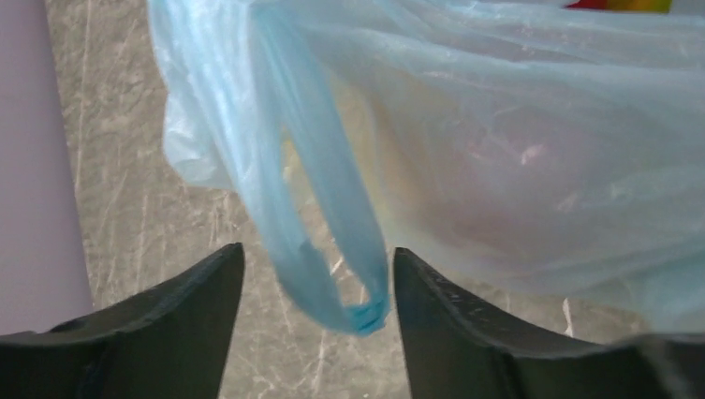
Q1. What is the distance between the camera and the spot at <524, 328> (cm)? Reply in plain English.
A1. Looking through the camera, the spot at <524, 328> is about 8 cm away.

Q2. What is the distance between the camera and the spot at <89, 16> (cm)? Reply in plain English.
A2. Looking through the camera, the spot at <89, 16> is about 44 cm away.

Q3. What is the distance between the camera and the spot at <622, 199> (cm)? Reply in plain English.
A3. Looking through the camera, the spot at <622, 199> is about 22 cm away.

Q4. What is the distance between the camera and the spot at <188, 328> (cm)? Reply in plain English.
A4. Looking through the camera, the spot at <188, 328> is about 9 cm away.

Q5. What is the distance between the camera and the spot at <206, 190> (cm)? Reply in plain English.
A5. Looking through the camera, the spot at <206, 190> is about 38 cm away.

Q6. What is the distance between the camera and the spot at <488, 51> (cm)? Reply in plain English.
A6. Looking through the camera, the spot at <488, 51> is about 23 cm away.

